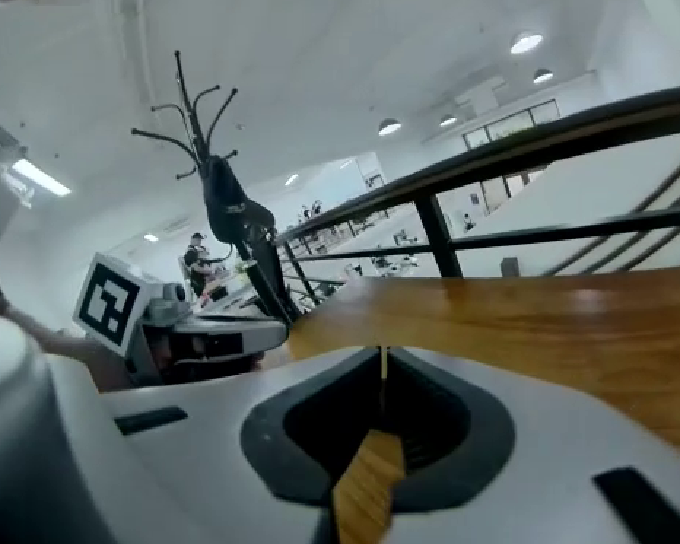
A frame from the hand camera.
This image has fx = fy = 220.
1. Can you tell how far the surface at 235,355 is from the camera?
The surface at 235,355 sits about 0.191 m away.
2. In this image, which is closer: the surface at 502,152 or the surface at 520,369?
The surface at 520,369 sits closer.
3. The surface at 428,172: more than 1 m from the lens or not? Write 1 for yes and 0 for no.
0
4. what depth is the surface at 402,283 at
I'd say 0.652 m.
